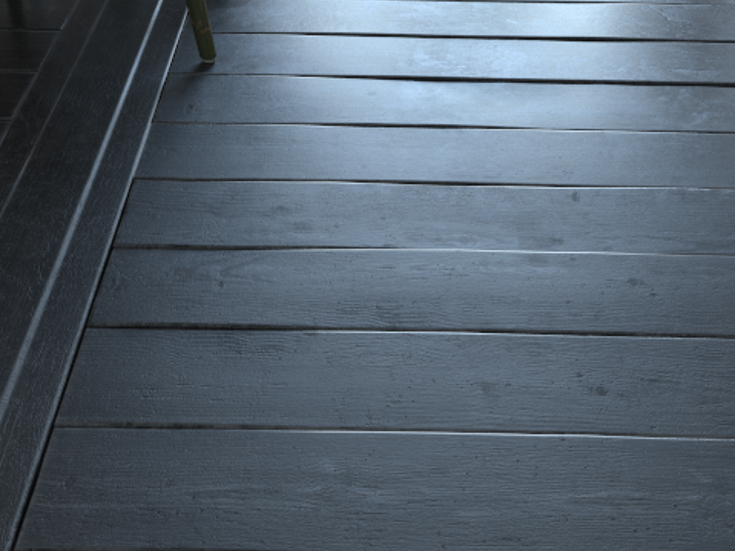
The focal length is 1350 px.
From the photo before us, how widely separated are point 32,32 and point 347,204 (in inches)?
31.1

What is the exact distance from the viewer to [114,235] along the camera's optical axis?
1726 mm

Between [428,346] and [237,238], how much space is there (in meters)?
0.32

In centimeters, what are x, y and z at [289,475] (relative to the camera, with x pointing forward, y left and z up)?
(136, 8, -19)

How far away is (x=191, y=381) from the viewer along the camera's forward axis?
147cm

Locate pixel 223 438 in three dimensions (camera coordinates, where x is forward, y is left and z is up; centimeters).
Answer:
(140, 14, -16)

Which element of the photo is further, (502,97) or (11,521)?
(502,97)

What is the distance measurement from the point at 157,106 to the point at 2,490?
85 cm

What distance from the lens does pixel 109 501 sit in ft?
4.33

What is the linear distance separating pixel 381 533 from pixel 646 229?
0.65 meters

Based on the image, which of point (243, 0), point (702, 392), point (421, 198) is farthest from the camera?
point (243, 0)

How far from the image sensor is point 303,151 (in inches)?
75.8

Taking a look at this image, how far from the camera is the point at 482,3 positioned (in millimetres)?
2434

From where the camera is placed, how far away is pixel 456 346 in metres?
1.54

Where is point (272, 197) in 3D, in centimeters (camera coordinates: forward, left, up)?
(181, 13, 10)

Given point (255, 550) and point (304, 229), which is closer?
point (255, 550)

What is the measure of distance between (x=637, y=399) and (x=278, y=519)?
16.1 inches

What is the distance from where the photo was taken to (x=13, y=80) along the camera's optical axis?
210 centimetres

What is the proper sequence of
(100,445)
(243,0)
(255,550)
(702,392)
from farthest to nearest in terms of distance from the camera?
(243,0)
(702,392)
(100,445)
(255,550)

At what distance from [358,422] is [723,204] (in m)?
0.67

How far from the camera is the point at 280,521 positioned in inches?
51.4

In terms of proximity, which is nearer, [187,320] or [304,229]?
[187,320]

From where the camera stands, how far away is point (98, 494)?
4.35 feet
